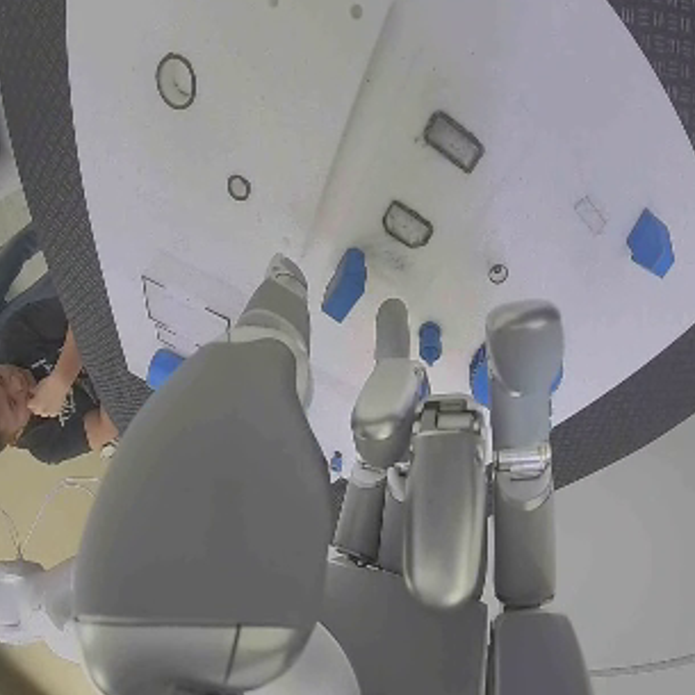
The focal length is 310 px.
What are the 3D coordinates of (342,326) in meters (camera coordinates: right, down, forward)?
(-0.003, -0.010, 0.195)

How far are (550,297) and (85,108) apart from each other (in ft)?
0.917

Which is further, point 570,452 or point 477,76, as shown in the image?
point 570,452

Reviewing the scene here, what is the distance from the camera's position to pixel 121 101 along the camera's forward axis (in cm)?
11.7

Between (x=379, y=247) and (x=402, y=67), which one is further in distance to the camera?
(x=379, y=247)

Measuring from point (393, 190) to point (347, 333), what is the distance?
0.086 m

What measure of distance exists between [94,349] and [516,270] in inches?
16.65

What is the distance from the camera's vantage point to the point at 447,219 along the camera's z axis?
0.135 m

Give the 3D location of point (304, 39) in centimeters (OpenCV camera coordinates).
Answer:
(-1.5, -9.6, 9.8)

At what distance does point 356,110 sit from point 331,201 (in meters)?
0.039

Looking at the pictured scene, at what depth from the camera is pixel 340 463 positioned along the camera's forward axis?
0.296 meters

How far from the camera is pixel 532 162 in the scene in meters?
0.115

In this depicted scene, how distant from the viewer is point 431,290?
16.7cm

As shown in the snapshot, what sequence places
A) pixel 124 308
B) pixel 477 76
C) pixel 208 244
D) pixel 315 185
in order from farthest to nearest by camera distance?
1. pixel 124 308
2. pixel 208 244
3. pixel 315 185
4. pixel 477 76

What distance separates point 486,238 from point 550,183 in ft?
0.124

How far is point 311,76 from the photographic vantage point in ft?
0.348

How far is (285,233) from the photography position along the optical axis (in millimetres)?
156

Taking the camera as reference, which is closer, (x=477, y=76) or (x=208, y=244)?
(x=477, y=76)

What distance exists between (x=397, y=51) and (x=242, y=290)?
0.471ft

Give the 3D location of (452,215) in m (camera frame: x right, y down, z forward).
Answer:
(0.048, -0.049, 0.133)

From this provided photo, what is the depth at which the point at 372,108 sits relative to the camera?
0.380 feet

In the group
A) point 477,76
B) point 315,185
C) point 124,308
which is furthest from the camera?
point 124,308

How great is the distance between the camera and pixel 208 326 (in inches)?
7.63
